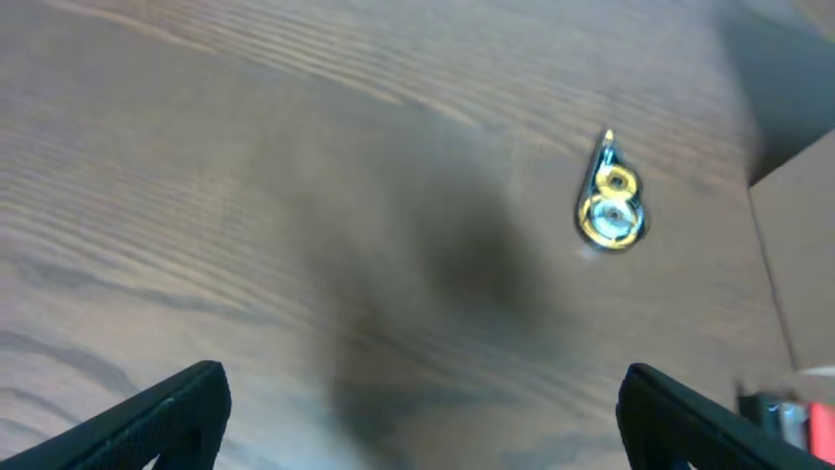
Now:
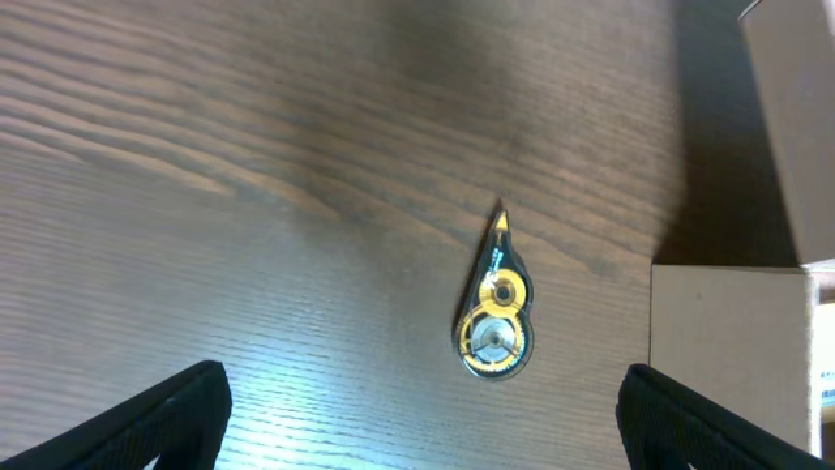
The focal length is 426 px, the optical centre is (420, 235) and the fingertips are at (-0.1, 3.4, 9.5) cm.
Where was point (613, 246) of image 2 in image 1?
[707, 173]
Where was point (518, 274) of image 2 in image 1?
[629, 170]
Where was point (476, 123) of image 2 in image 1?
[580, 83]
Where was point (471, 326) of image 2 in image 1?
[591, 207]
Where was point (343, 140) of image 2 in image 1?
[483, 83]
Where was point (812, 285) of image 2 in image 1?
out of view
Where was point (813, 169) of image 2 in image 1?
out of view
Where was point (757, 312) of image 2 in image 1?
out of view
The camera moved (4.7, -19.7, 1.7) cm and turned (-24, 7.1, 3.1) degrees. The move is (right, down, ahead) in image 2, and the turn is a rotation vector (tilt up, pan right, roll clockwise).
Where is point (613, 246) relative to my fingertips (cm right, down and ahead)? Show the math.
In image 1: (707, 173)
Lens distortion: small
Corrected for the turn = (707, 173) rotated by (24, -7.1, -3.1) degrees = (667, -37)
Shift in y = -37 - 246 = -283 px
Pixels from centre = -37 - 235 = -272 px
Depth = (focal length × move down - pixels from centre × move ahead) / shift = (426 × (-19.7) - (-272) × 1.7) / (-283) = (-8392.2 - (-462.4)) / (-283) = -7929.8 / (-283) = 28.0 cm
Right of the camera = (x - centre x) × depth / focal length = (613 - 420) × 28.0 / 426 = 12.7 cm
Down from the camera = (y - centre y) × depth / focal length = (246 - 235) × 28.0 / 426 = 0.7 cm
Offset = (right, down, depth) - fingertips = (12.7, 0.7, 28.0) - (-0.1, 3.4, 9.5) = (12.8, -2.7, 18.5) cm
Between the fingers? no
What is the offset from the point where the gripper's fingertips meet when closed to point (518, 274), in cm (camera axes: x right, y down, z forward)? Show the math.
In image 1: (629, 170)
Lens distortion: small
Corrected for the turn = (629, 170) rotated by (24, -7.1, -3.1) degrees = (587, -40)
Shift in y = -40 - 274 = -314 px
Pixels from centre = -40 - 235 = -275 px
Depth = (focal length × move down - pixels from centre × move ahead) / shift = (426 × (-19.7) - (-275) × 1.7) / (-314) = (-8392.2 - (-467.5)) / (-314) = -7924.7 / (-314) = 25.2 cm
Right of the camera = (x - centre x) × depth / focal length = (518 - 420) × 25.2 / 426 = 5.8 cm
Down from the camera = (y - centre y) × depth / focal length = (274 - 235) × 25.2 / 426 = 2.3 cm
Offset = (right, down, depth) - fingertips = (5.8, 2.3, 25.2) - (-0.1, 3.4, 9.5) = (5.9, -1.1, 15.7) cm
Between the fingers? no
